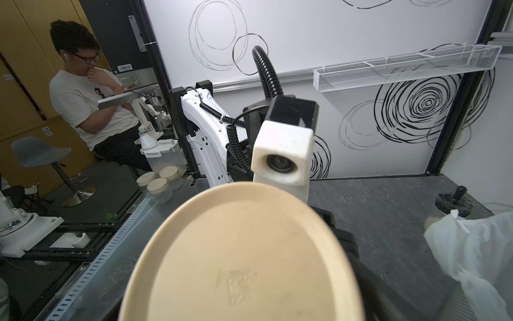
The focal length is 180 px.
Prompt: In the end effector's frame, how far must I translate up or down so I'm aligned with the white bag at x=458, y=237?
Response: down 0.089 m

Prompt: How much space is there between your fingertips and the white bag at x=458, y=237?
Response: 0.282 m

